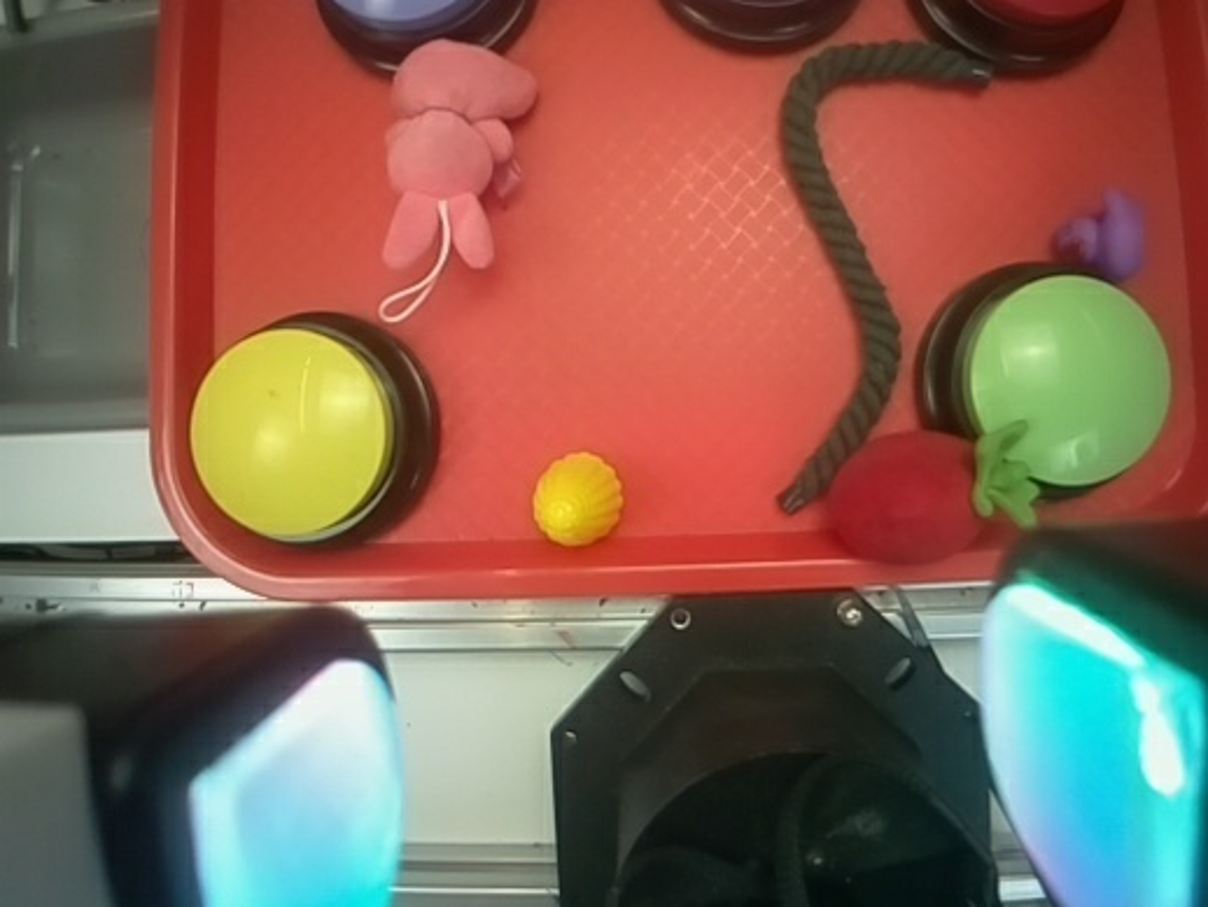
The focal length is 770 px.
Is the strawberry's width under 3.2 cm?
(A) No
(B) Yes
A
